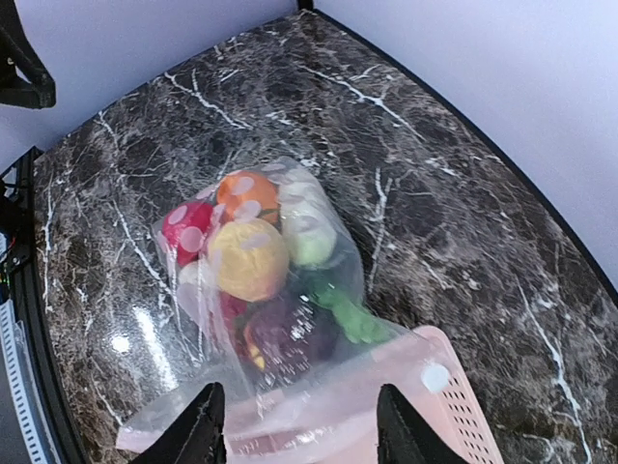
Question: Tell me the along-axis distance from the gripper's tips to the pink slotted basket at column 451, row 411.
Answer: 11.0 centimeters

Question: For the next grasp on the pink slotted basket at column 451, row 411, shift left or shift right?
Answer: Right

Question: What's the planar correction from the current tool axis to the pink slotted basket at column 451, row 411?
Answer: 15.1 centimeters to the right, 19.3 centimeters down

